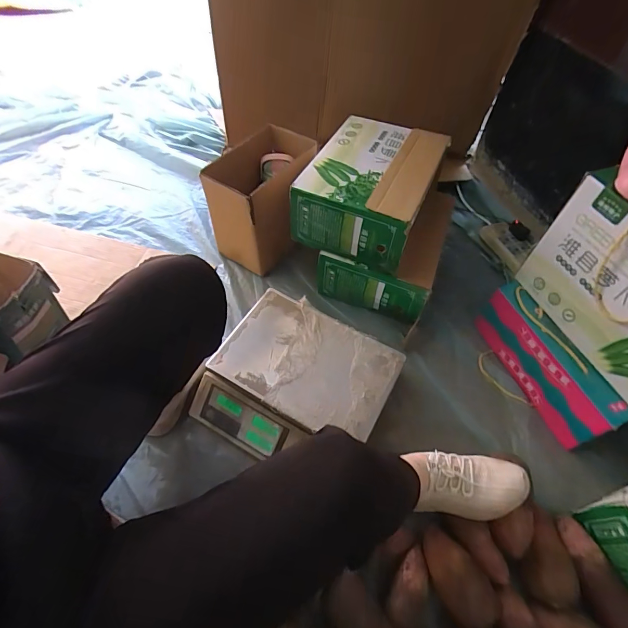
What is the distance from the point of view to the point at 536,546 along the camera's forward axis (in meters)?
0.617

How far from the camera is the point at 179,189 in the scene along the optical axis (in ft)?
4.031

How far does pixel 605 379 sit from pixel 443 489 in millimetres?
394

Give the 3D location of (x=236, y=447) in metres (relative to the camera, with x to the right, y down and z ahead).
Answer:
(-0.148, 0.258, 0.728)

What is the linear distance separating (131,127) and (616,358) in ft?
5.361

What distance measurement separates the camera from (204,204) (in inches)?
45.85

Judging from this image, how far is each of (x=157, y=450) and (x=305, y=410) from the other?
311mm

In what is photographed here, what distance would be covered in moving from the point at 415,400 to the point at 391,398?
0.055 m

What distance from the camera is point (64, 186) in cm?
121.9

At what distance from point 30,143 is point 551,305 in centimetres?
169.1

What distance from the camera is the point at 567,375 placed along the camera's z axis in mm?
727

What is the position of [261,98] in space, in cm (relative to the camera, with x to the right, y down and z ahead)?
(-18.3, -75.2, 131.5)

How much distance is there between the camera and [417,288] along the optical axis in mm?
818

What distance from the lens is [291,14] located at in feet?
2.757

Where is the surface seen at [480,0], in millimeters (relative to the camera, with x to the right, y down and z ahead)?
(299, -562, 672)

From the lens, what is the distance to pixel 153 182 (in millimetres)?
1261

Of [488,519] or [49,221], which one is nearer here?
[488,519]

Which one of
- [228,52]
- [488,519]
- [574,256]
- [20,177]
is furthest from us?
[20,177]

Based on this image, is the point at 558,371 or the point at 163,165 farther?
the point at 163,165

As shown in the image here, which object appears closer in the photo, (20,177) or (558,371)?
(558,371)

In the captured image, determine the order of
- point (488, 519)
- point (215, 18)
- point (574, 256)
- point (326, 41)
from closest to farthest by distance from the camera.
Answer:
point (488, 519)
point (574, 256)
point (326, 41)
point (215, 18)

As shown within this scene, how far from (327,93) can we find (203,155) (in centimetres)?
49.7

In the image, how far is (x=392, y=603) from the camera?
0.562m
